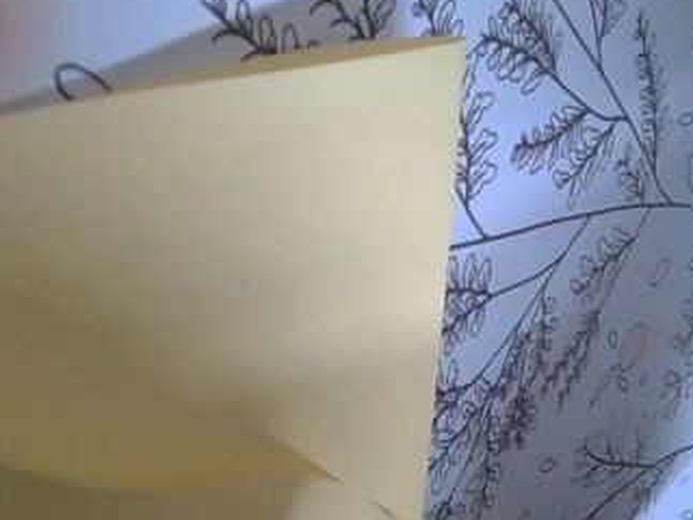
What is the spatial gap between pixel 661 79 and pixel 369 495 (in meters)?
0.078

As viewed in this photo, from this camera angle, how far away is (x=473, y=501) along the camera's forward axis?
12.4cm

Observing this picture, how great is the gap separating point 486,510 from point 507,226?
45mm

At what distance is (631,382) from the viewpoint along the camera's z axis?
15.8 centimetres

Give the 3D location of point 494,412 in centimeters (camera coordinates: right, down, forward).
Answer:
(2.1, 2.2, 12.2)

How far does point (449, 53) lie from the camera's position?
0.293 ft

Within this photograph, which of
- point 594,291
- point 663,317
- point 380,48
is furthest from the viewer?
point 663,317

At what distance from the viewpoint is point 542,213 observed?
0.117m

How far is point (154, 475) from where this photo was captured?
0.073 m

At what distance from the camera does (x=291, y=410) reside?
0.278 feet

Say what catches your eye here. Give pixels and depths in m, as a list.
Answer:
- paper (109, 373): 0.067 m

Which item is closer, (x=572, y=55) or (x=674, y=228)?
(x=572, y=55)

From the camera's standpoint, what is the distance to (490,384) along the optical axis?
4.68 inches

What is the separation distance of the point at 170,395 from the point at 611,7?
0.080 metres

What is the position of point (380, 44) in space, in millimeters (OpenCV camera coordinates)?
(3, -20, 84)

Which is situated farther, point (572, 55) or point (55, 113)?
point (572, 55)

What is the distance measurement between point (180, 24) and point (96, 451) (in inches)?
1.38

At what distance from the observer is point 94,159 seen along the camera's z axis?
0.062m
